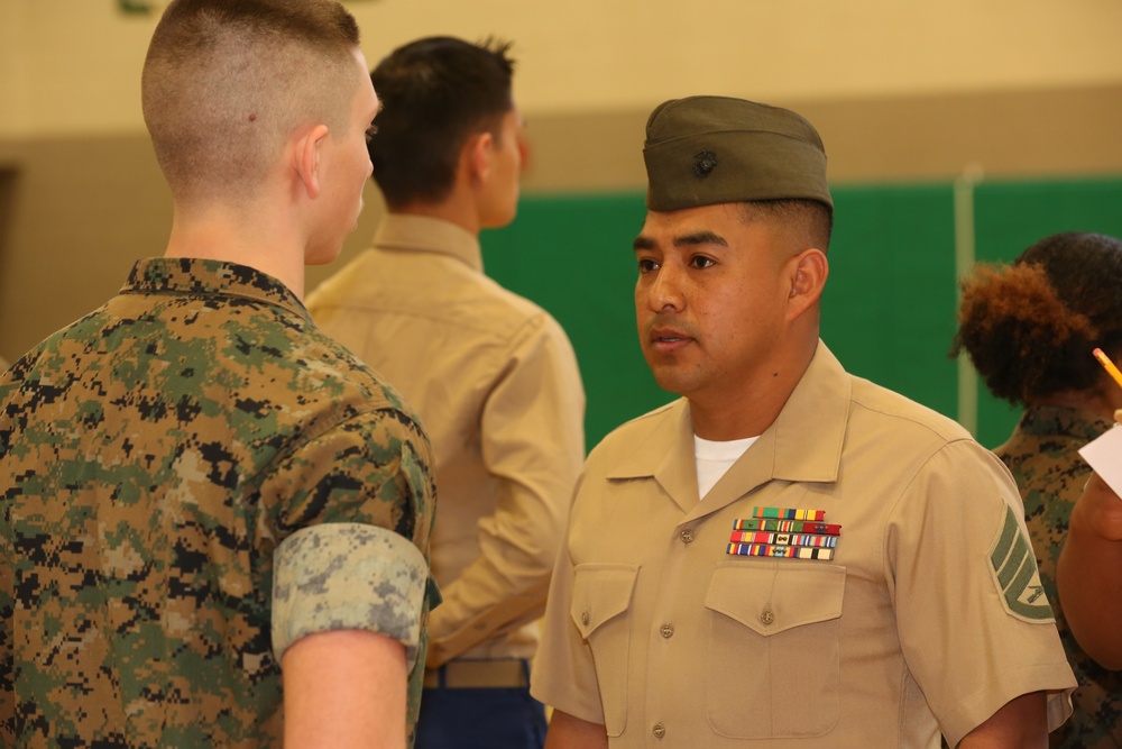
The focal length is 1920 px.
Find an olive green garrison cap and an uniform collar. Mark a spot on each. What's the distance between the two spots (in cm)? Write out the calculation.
Olive green garrison cap: pixel (730, 155), depth ≈ 215.5 cm
Uniform collar: pixel (765, 458), depth ≈ 211.9 cm
Gap in the image plane ≈ 34.0 cm
Depth gap = 215.5 − 211.9 = 3.6 cm
Straight-line distance = √(gap in the image plane² + depth gap²) = √(34.0² + 3.6²) = 34.2 cm
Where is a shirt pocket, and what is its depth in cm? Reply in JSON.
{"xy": [774, 648], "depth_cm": 202.4}
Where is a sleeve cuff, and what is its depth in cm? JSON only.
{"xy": [348, 585], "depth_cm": 157.6}
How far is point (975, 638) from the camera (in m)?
1.940
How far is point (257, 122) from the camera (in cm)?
173.9
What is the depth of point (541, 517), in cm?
269.1
